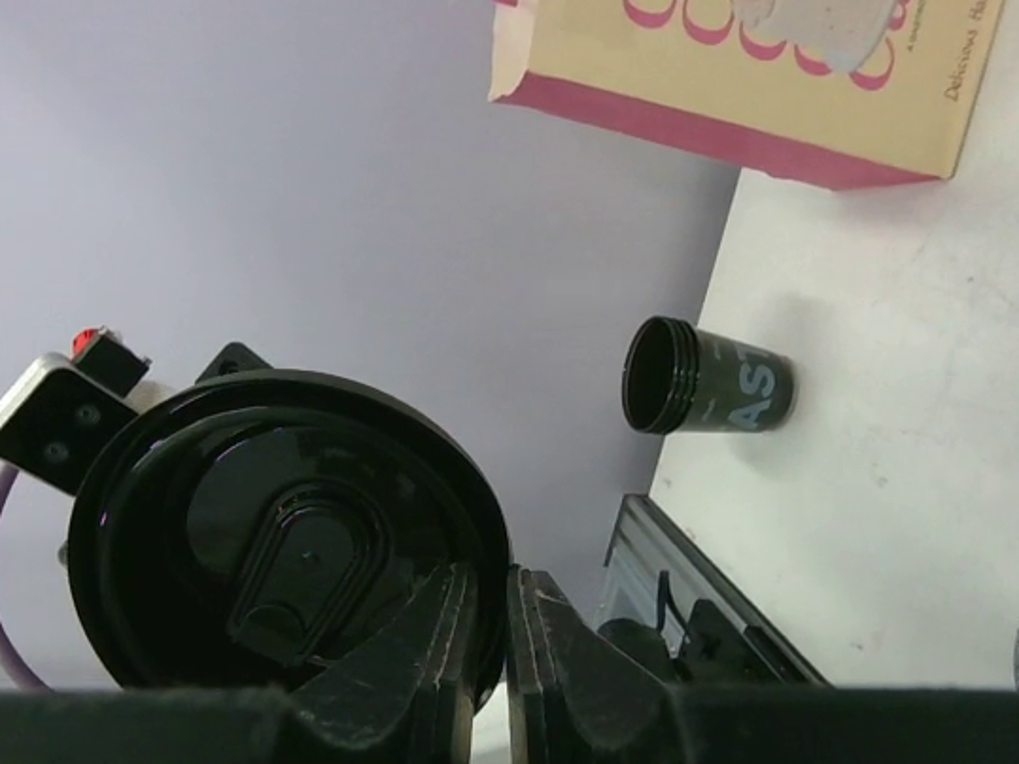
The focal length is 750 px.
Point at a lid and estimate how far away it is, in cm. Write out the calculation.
Position in the image: (263, 519)
Edge pixels: (71, 524), (507, 538)
Size in pixels = √((507 − 71)² + (538 − 524)²) = 436 px
Physical size ≈ 8.6 cm
Distance from the camera = focal length × physical size / size in pixels = 750 × 8.6 / 436 = 14.8 cm
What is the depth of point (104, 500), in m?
0.15
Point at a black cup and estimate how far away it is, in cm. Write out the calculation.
Position in the image: (692, 379)
Edge pixels: (624, 376), (793, 376)
Size in pixels = 793 − 624 = 169 px
Physical size ≈ 12.7 cm
Distance from the camera = focal length × physical size / size in pixels = 750 × 12.7 / 169 = 56.4 cm
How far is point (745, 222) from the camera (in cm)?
66.2
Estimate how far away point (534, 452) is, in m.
0.78
